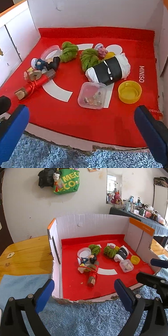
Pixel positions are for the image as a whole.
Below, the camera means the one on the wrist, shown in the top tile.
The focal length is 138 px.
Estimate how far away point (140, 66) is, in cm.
20.7
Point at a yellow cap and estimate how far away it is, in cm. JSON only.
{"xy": [129, 91], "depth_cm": 16.9}
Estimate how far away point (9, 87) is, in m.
0.220
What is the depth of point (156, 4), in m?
0.190
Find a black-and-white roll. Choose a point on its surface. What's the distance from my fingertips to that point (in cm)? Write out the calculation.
Where the fingertips would meet: at (82, 106), depth ≈ 12.9 cm
Black-and-white roll: at (110, 68), depth ≈ 18.8 cm
Forward = object depth - fingertip depth = 18.8 - 12.9 = 5.9 cm
Right of the fingertips ≈ 3.9 cm
Down from the fingertips ≈ -3.5 cm
Straight-line distance = √(forward² + right² + down²) = √(5.9² + 3.9² + (-3.5)²) = 7.9 cm
